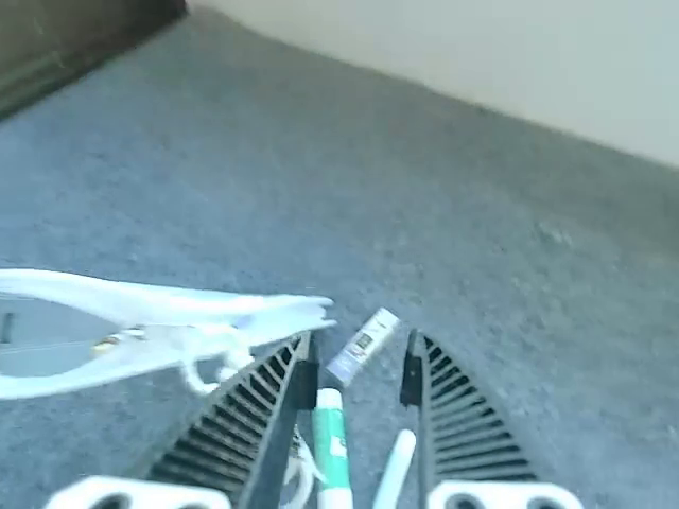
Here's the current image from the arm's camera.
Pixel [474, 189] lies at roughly 434mm from the camera.
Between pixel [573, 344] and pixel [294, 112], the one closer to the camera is pixel [573, 344].
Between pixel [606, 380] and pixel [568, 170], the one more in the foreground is pixel [606, 380].
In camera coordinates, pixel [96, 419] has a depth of 333mm.
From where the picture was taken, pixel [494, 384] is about 321mm away.
